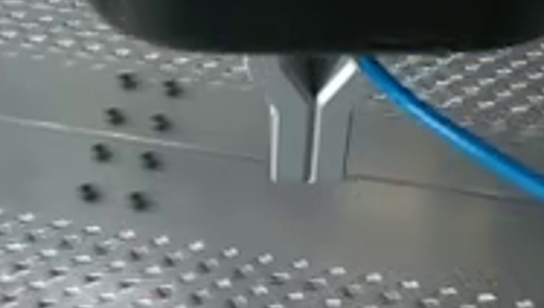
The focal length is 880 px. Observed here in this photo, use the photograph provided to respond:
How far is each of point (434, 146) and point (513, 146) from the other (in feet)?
0.158

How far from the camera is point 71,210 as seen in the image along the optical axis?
50.8 centimetres

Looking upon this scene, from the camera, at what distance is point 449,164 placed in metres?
0.537

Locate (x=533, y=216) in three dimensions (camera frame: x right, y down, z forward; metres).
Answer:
(0.150, 0.036, 0.516)

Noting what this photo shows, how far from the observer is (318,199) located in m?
0.518

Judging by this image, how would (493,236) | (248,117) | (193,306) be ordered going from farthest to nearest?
(248,117) → (493,236) → (193,306)

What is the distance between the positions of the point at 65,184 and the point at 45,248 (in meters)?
0.045

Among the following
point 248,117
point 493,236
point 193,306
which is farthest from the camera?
point 248,117

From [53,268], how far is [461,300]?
0.729ft

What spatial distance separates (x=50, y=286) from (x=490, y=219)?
0.250 meters

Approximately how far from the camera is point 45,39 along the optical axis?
59.3cm

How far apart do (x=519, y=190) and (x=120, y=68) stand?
0.860ft

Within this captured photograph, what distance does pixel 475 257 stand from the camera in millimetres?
497

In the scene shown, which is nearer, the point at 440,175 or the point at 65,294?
the point at 65,294

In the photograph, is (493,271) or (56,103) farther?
(56,103)

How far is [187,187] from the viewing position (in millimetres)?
521

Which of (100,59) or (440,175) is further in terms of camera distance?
(100,59)

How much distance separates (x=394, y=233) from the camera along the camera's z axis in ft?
1.659

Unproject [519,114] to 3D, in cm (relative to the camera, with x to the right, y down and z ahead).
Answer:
(15.6, -2.5, 56.3)

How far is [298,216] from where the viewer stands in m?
0.510

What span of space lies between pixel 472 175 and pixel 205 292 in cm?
17.6

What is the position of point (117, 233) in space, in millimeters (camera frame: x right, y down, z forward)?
(-88, 45, 500)

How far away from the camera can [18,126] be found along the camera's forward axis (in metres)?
0.546
